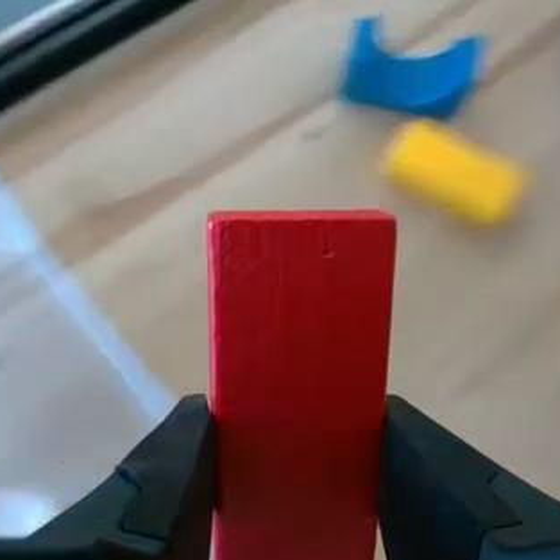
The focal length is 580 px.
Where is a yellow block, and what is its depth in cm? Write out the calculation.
Position in the image: (441, 167)
Opposite edges: (392, 141), (514, 204)
Span in the image = sqrt((514 - 392)^2 + (204 - 141)^2) = 137 px
Real span: about 6.6 cm
Distance from the camera = focal length * real span / span in the image = 580 * 6.6 / 137 = 27.9 cm
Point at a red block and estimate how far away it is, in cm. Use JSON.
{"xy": [301, 265], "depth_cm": 9.2}
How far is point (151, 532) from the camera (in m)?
0.061
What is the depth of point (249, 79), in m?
0.311
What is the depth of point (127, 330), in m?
0.272
